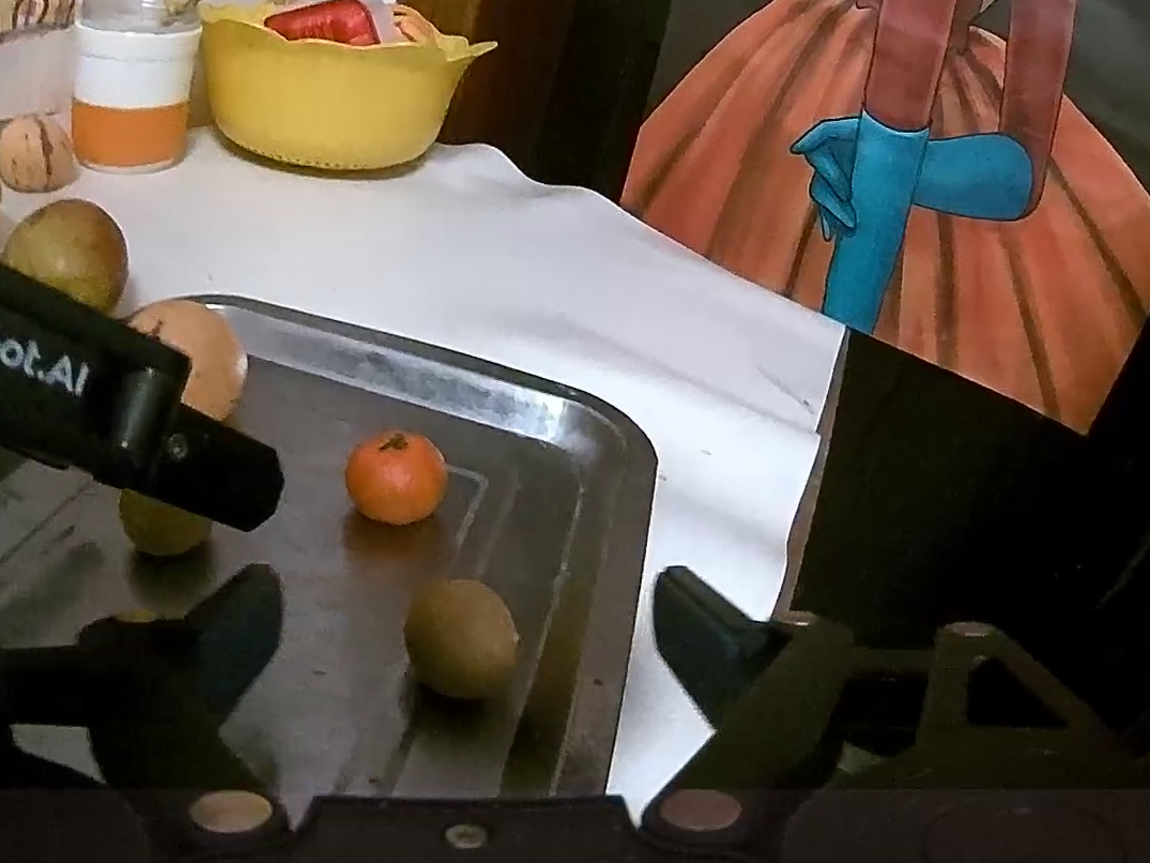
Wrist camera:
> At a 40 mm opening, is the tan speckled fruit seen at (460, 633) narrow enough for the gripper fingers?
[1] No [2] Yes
[2]
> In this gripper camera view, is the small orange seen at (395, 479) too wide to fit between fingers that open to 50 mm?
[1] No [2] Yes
[1]
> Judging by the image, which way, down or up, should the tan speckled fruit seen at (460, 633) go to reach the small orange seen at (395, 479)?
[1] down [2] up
[2]
